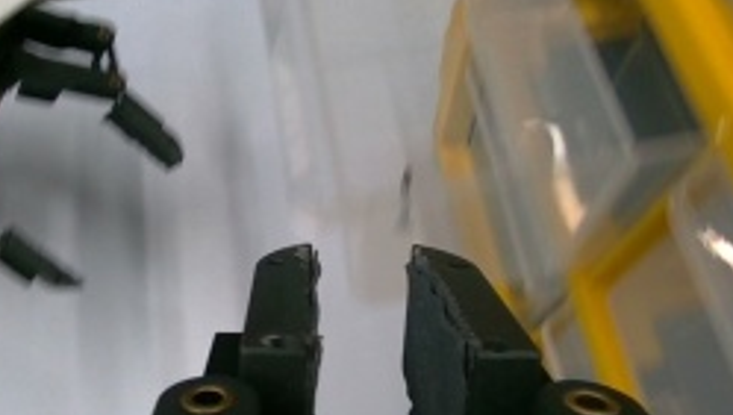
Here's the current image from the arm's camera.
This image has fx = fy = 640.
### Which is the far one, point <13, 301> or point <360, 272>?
Point <13, 301>

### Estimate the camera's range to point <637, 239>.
18.8 centimetres

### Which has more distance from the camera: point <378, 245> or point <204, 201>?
Point <204, 201>

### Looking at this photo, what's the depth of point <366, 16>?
26.5 centimetres

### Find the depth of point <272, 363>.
7.2 centimetres

